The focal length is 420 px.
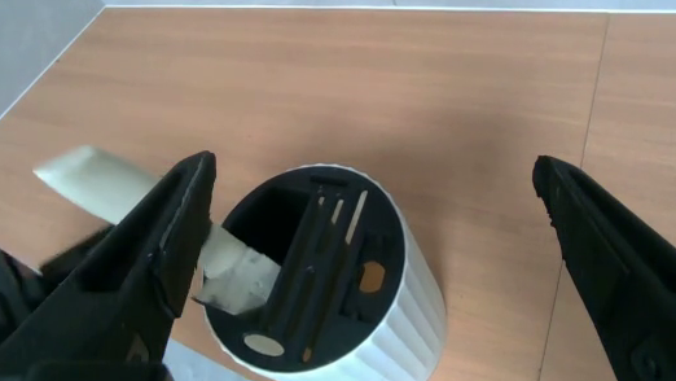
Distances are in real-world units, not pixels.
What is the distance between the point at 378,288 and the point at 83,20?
1042 mm

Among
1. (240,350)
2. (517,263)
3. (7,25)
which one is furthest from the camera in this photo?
(7,25)

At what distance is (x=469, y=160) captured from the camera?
0.498 metres

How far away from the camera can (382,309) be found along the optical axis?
26.0cm

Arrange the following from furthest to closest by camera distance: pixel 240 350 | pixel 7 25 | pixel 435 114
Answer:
pixel 7 25 > pixel 435 114 > pixel 240 350

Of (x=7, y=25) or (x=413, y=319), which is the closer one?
(x=413, y=319)

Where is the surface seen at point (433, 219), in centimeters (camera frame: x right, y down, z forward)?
(10.6, 3.3, 47.3)

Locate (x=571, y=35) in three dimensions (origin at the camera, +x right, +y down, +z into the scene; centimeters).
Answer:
(30.8, -20.4, 54.1)

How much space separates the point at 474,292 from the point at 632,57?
352 millimetres

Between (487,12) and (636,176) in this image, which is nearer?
(636,176)

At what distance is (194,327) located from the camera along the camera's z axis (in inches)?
19.13

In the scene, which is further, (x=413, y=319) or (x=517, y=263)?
(x=517, y=263)

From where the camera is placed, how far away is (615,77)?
491mm

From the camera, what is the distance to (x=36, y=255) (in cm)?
64.4

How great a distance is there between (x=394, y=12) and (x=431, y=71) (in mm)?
149

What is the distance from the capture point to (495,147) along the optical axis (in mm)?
496

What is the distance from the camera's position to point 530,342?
375 mm

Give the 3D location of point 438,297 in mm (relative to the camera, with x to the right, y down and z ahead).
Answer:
(87, 93, 369)

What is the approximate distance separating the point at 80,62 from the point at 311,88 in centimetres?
62.1

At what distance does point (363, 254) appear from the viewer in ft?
0.928

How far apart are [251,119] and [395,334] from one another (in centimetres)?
46.3

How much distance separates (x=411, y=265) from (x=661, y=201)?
0.974 feet

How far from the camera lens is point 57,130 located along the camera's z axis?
2.723 ft
